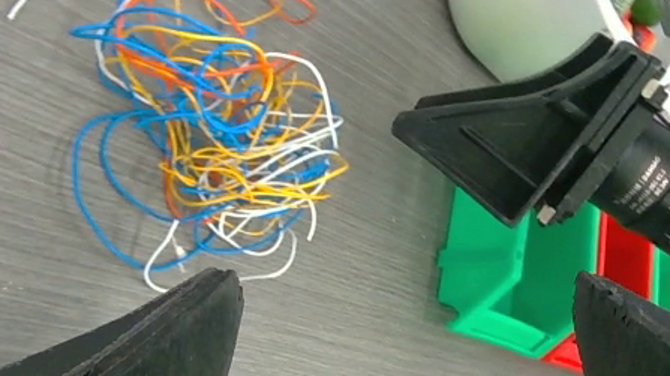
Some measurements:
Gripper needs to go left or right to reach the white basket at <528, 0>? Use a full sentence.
From the hand's current position, the white basket at <528, 0> is to the right.
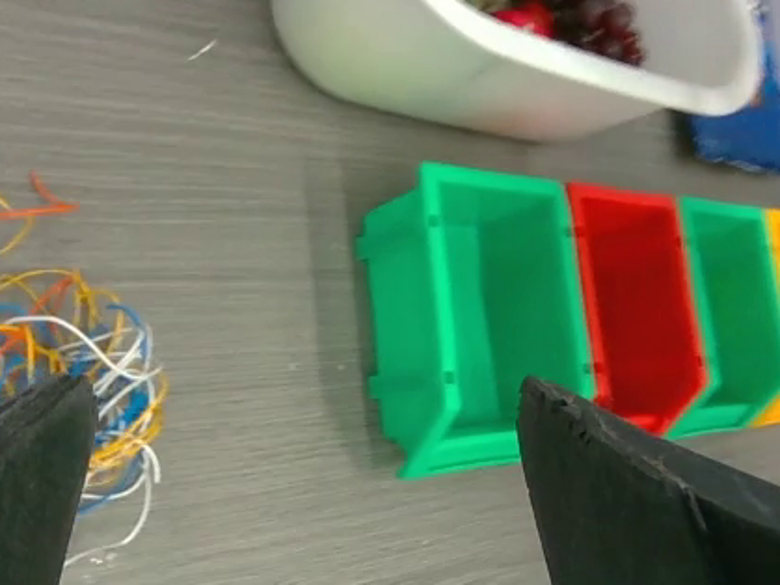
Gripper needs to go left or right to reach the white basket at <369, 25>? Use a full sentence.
From the hand's current position, the white basket at <369, 25> is to the right.
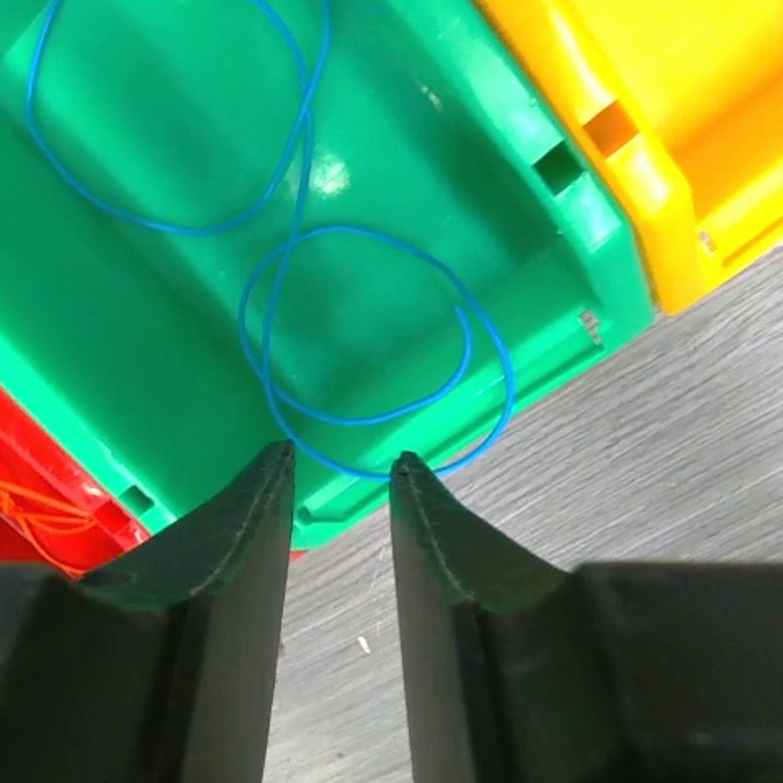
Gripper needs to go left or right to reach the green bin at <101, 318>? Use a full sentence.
From the hand's current position, the green bin at <101, 318> is to the left.
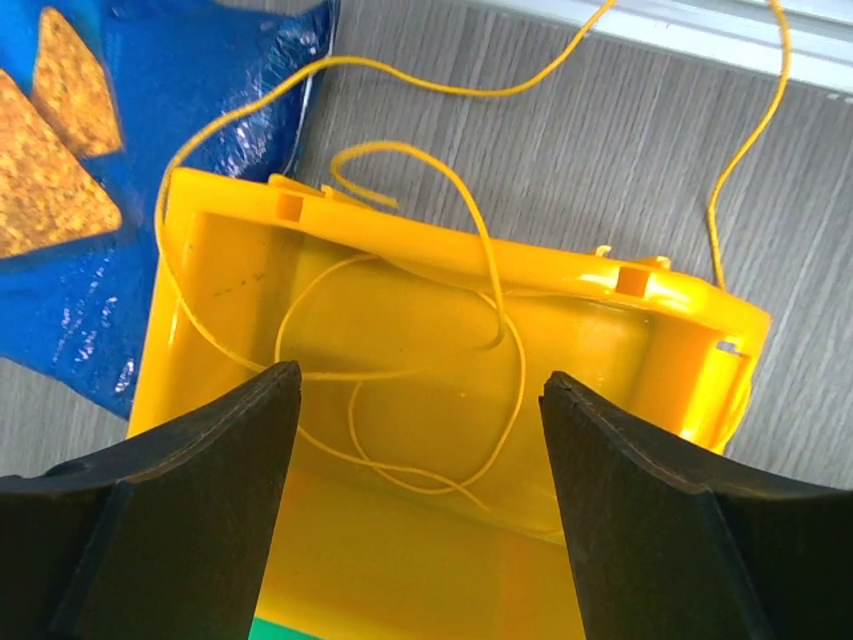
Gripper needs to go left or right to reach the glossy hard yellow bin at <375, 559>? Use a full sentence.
From the hand's current position, the glossy hard yellow bin at <375, 559> is to the left.
